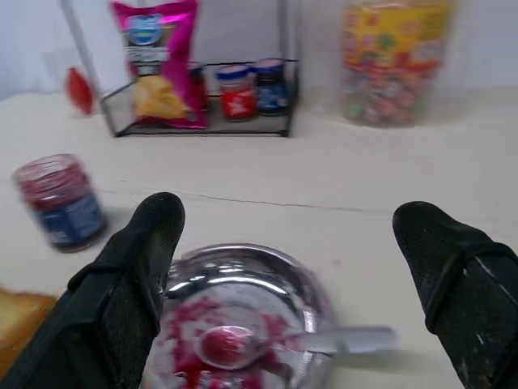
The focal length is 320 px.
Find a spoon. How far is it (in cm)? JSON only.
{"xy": [227, 348], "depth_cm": 20.5}
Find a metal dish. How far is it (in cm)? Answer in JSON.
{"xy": [256, 283], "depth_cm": 23.8}
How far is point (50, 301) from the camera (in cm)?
23.6
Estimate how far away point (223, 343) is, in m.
0.208
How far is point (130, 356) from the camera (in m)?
0.066
